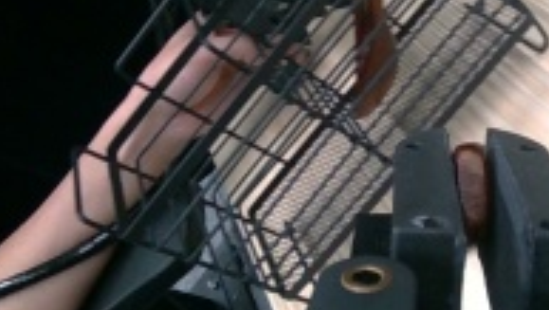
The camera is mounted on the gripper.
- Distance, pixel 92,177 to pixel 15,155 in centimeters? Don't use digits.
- Ninety centimetres
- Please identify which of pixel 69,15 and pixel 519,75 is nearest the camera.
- Pixel 519,75
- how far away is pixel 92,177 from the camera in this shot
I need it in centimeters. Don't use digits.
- Forty-seven centimetres
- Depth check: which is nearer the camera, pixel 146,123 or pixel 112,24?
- Pixel 146,123
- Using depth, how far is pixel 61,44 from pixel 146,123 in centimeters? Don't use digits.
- Seventy-nine centimetres
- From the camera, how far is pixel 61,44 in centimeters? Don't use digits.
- One hundred seventeen centimetres
